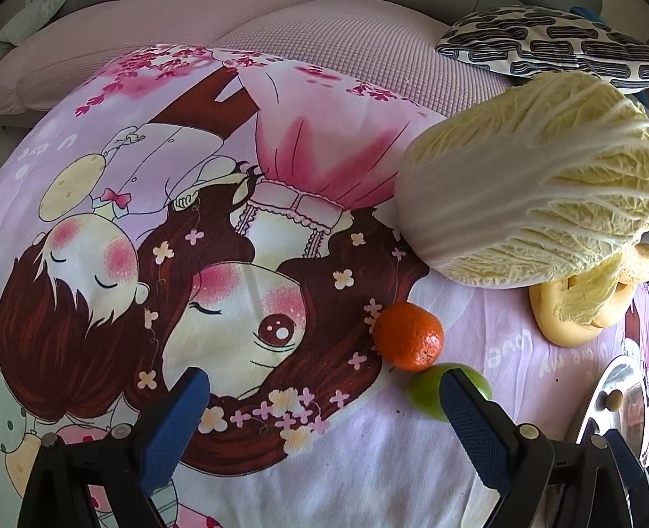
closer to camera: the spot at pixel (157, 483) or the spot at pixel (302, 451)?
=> the spot at pixel (157, 483)
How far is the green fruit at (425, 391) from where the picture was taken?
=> roughly 13.8 cm
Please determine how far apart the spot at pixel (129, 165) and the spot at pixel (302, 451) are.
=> roughly 22.4 cm
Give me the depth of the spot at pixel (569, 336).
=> roughly 17.6 cm
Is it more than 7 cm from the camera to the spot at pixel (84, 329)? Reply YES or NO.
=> YES
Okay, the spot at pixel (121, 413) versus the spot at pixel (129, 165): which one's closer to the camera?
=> the spot at pixel (121, 413)
